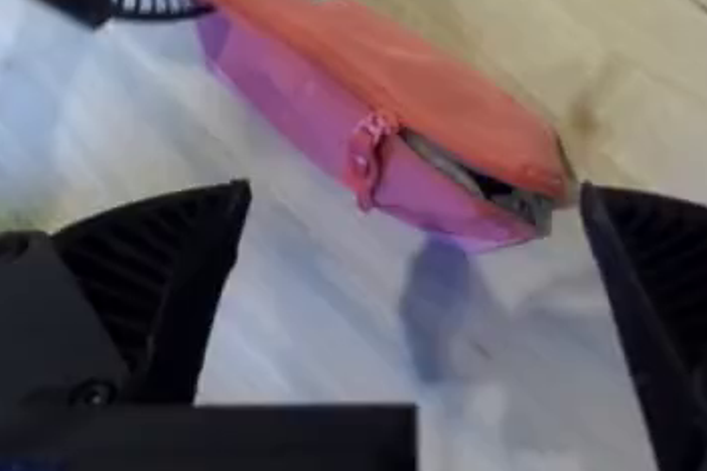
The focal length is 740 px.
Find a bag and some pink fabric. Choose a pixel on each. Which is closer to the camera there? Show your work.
Bag: pixel (442, 151), depth ≈ 31.7 cm
Pink fabric: pixel (311, 109), depth ≈ 35.0 cm
Depths: 31.7 < 35.0
Closer: bag
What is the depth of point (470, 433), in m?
0.383
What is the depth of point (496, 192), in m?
0.327
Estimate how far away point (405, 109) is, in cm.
31.6
